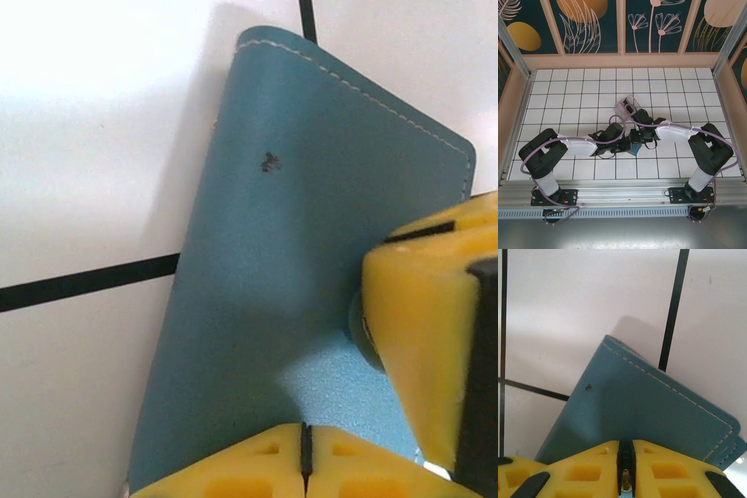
What is the separation between the fingertips and the card holder at pixel (x=278, y=268)? (in centimeters) Roughly is fine.

4

